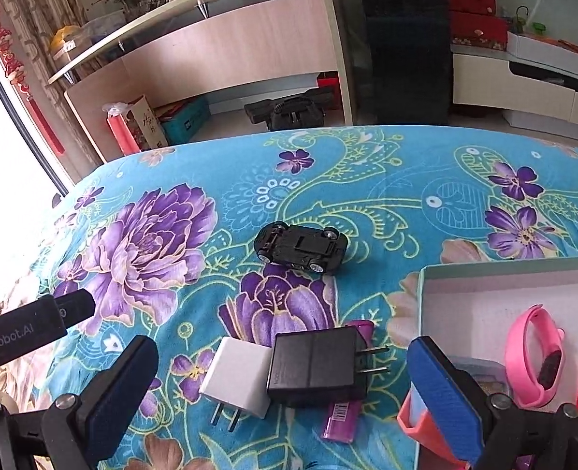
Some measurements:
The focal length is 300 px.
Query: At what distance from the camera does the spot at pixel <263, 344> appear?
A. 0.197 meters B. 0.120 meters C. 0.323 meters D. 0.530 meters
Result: A
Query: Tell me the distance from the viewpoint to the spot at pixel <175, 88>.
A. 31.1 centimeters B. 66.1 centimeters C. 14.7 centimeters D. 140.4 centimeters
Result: D
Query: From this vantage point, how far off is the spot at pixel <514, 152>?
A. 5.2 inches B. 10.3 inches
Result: B
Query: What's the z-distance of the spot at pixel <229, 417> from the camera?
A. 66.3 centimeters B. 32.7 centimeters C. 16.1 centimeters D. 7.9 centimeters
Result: C
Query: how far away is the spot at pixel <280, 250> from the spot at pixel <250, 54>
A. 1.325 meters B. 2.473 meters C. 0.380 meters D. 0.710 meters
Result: A
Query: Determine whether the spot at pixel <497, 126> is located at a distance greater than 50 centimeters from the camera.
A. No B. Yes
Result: B
